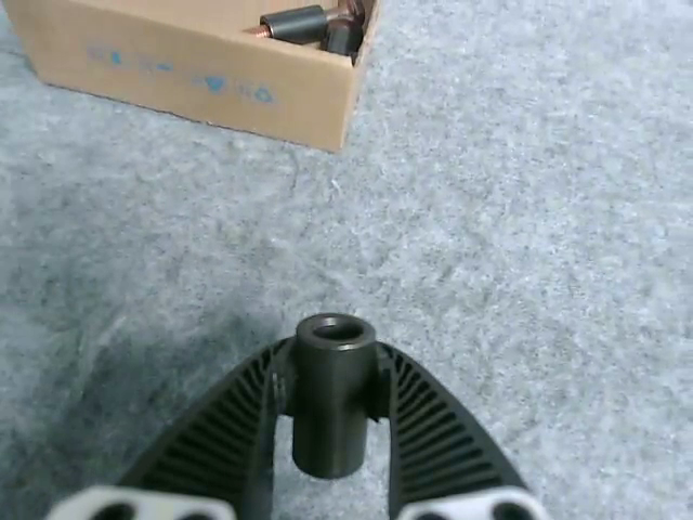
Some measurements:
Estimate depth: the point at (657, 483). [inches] 6.9in
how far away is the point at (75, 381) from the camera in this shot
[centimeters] 16.9cm
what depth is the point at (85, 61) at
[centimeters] 22.2cm
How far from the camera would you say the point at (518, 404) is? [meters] 0.185m
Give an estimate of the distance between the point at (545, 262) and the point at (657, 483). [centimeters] 9.6cm
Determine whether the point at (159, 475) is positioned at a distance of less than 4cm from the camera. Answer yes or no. No
